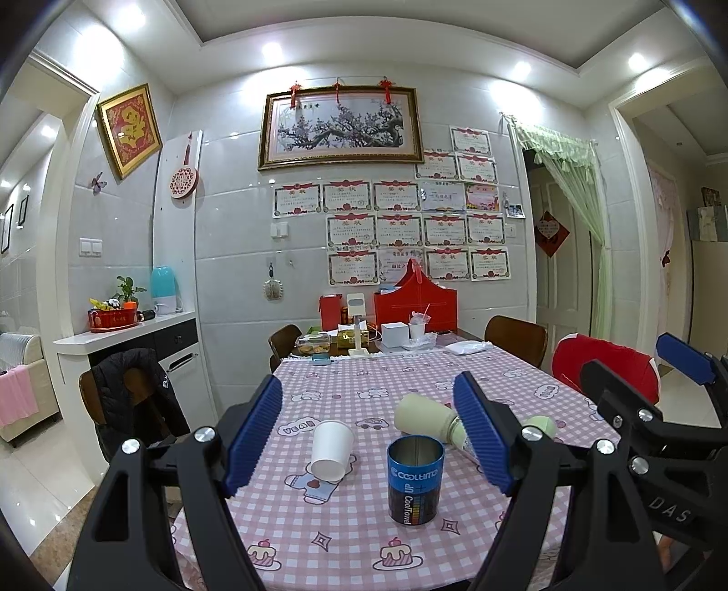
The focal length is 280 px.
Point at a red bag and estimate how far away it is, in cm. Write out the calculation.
Position in the image: (417, 304)
Edge pixels: (375, 293), (457, 296)
Span in the image = sqrt((457 - 375)**2 + (296 - 293)**2) = 82 px
Physical span ~ 41.3 cm
Depth = focal length * physical span / span in the image = 280 * 41.3 / 82 = 141.0 cm
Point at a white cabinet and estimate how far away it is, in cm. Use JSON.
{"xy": [136, 336], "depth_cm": 91.5}
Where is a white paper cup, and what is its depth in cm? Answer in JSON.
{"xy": [331, 449], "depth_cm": 37.9}
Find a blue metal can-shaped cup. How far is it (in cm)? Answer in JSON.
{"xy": [415, 479], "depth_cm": 25.4}
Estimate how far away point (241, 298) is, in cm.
150.5
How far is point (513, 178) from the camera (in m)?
1.52
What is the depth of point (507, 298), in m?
1.60
